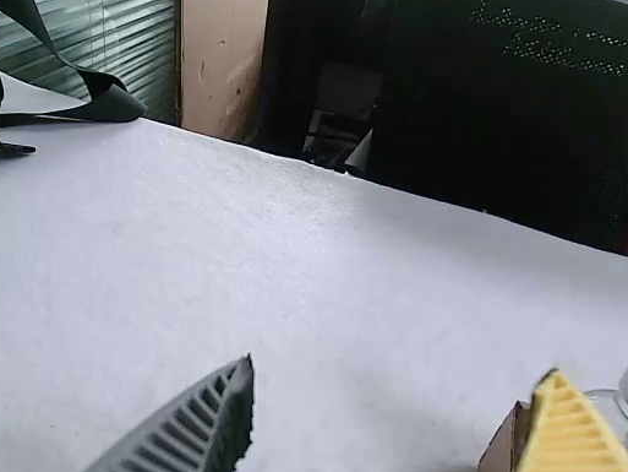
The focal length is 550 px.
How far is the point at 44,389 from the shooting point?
27.2 centimetres

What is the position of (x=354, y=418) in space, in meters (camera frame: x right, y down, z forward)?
(0.021, 0.097, 0.292)

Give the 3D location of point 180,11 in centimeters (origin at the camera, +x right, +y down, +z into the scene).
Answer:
(-23.1, -38.7, 96.3)

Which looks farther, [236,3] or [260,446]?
[236,3]

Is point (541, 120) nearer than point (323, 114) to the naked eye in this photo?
Yes

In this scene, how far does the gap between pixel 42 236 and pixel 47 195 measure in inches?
1.90

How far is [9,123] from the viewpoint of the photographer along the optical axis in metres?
0.465

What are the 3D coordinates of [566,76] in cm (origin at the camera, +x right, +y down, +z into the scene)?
(22.7, -14.3, 51.1)

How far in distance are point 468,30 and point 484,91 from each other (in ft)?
0.236

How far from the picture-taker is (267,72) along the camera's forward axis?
4.993 ft

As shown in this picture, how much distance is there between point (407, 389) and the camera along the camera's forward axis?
1.031ft

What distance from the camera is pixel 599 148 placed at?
55.3 cm

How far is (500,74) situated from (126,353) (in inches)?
16.93

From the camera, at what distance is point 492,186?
0.637m

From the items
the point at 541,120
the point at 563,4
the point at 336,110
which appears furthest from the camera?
the point at 336,110

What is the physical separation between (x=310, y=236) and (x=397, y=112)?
0.916ft

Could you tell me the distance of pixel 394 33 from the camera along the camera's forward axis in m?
0.555

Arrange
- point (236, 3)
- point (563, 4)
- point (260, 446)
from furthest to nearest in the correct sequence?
1. point (236, 3)
2. point (563, 4)
3. point (260, 446)

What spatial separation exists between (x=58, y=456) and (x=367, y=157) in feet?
1.768

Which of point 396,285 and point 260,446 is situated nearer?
point 260,446

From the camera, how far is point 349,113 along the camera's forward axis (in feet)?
6.352

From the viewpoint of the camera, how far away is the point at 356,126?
1.944m

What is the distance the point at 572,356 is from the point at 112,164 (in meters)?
0.368
